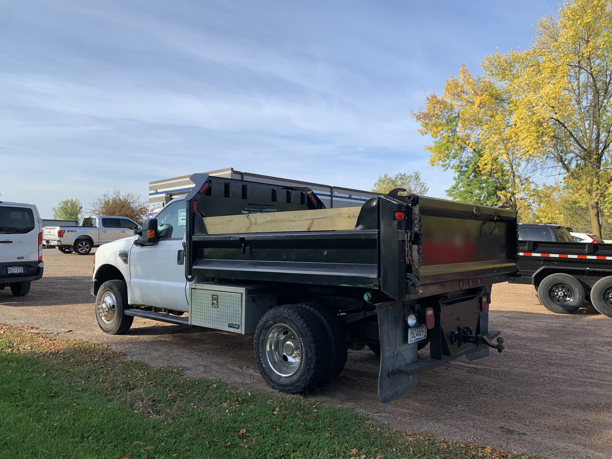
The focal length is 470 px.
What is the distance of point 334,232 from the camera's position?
4246 millimetres

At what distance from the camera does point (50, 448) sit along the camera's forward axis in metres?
3.27

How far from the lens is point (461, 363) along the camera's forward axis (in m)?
6.07

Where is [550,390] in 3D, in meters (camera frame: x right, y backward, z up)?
(2.60, -4.97, -1.70)

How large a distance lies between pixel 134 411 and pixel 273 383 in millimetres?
1344

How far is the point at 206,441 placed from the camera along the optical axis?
3.43 meters

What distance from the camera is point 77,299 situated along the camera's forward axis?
11.1 m

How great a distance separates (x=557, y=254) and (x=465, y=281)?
6.63 metres

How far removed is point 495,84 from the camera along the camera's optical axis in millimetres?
23156

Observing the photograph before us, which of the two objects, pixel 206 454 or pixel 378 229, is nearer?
pixel 206 454

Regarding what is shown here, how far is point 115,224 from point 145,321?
18.4 meters

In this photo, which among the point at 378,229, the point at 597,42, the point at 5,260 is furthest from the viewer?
the point at 597,42

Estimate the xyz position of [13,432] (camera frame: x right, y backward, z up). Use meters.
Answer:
(-2.18, -3.48, -1.51)

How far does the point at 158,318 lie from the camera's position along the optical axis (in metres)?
6.36

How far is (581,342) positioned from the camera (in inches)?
284

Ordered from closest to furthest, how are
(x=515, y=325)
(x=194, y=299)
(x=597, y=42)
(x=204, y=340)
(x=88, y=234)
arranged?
1. (x=194, y=299)
2. (x=204, y=340)
3. (x=515, y=325)
4. (x=597, y=42)
5. (x=88, y=234)

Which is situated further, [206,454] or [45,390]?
[45,390]

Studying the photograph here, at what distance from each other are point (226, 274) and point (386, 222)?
2171mm

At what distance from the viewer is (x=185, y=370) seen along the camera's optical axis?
5.46 meters

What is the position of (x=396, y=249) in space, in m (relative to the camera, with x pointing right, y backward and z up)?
(0.72, -3.75, -0.16)

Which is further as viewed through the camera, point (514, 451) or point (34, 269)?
point (34, 269)

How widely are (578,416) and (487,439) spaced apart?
116 centimetres

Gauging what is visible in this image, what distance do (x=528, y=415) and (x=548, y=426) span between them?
263mm
